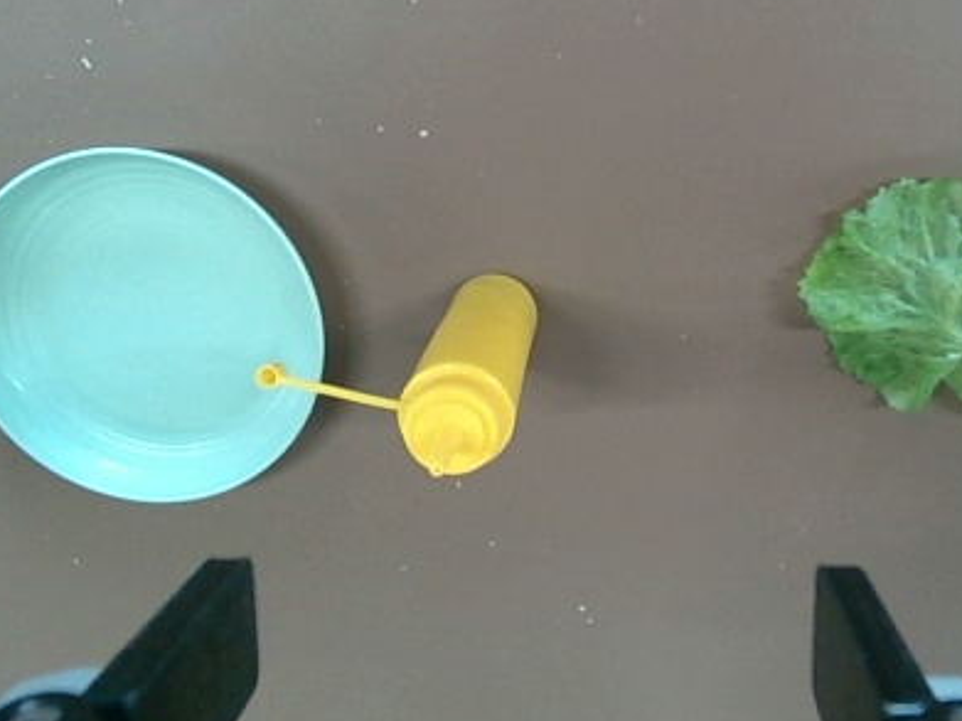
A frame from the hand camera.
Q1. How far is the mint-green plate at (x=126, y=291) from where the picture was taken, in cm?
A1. 51.9 cm

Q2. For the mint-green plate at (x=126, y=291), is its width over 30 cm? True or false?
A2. False

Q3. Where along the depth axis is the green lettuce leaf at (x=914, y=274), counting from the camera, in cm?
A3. 49.5 cm

